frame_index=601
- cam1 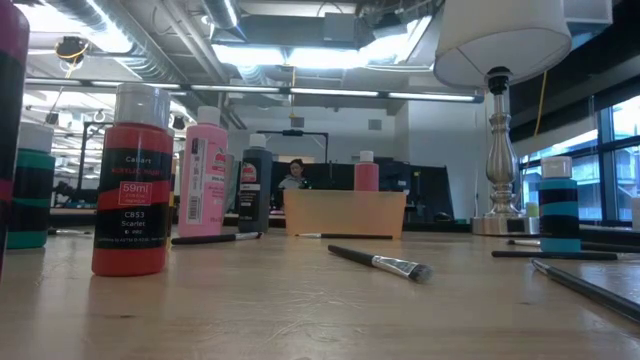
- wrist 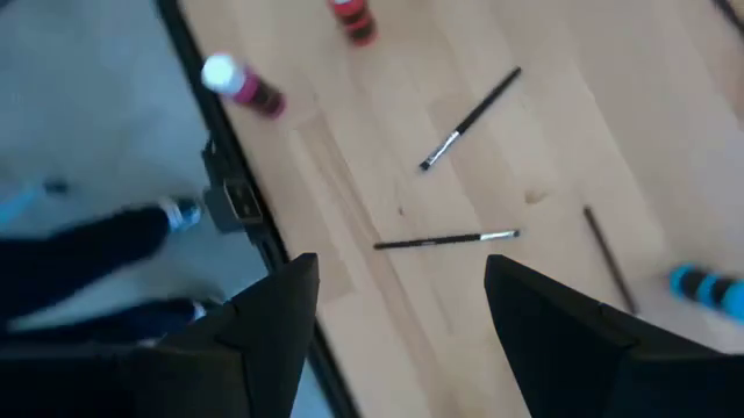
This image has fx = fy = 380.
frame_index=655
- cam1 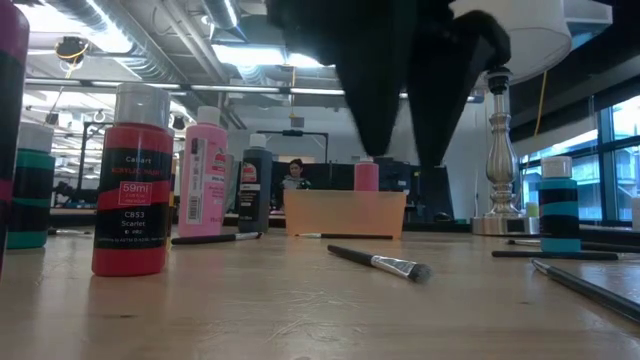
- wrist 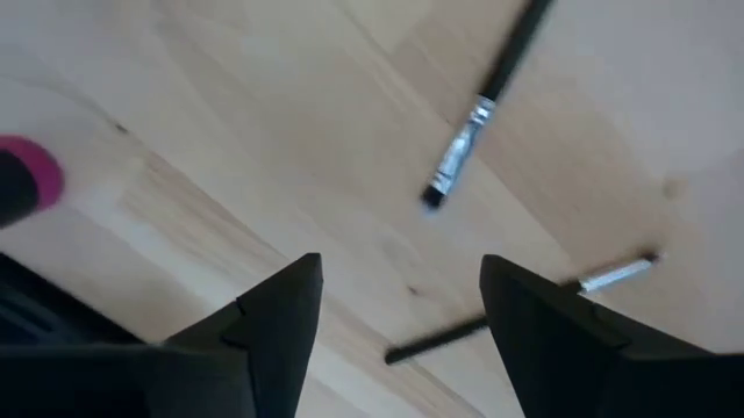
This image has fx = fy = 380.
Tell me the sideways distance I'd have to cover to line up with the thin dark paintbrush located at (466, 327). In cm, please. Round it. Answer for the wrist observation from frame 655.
Right: 4 cm.
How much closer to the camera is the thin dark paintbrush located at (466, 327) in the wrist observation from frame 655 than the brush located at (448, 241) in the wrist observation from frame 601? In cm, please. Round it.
18 cm.
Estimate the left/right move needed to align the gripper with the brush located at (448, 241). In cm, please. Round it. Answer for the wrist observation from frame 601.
Right: 6 cm.
